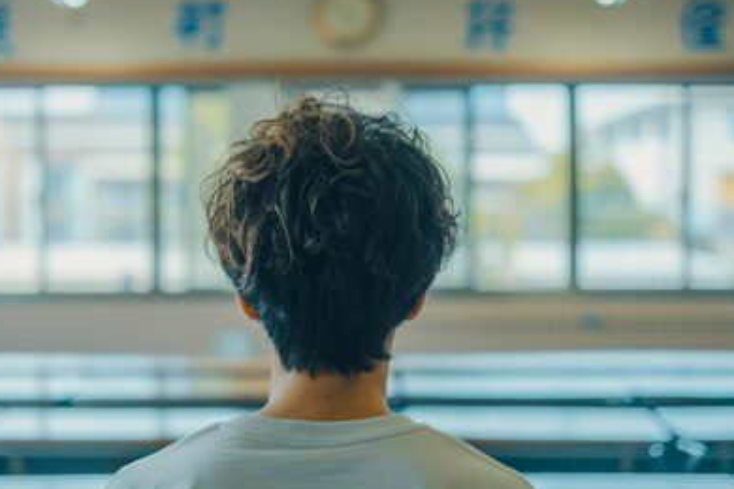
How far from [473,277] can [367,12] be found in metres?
1.89

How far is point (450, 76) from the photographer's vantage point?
6.38 metres

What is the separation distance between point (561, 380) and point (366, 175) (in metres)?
3.61

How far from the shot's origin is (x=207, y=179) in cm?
100

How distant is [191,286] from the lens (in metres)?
6.48

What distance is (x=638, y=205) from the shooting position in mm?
6666

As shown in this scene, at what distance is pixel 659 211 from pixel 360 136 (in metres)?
6.13

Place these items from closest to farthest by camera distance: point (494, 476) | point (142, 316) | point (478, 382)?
point (494, 476) < point (478, 382) < point (142, 316)

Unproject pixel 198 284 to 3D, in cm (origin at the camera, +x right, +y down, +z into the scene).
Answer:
(-115, 28, 649)

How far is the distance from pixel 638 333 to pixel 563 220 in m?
0.90

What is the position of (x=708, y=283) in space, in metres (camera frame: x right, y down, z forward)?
(2.32, 0.27, 6.63)

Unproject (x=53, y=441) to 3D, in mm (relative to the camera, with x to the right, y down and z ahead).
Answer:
(-964, 605, 2881)

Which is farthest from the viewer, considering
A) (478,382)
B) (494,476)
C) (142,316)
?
(142,316)

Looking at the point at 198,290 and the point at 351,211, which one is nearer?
the point at 351,211

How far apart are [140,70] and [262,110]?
84cm

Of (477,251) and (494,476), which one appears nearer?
(494,476)

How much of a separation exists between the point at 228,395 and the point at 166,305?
2939 mm

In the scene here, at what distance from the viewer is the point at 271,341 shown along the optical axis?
2.98 ft

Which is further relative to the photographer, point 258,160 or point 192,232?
point 192,232

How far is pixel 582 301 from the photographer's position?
6.49m

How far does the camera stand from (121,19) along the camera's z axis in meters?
6.36

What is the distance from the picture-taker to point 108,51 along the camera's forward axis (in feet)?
20.8

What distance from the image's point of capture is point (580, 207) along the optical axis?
21.7ft
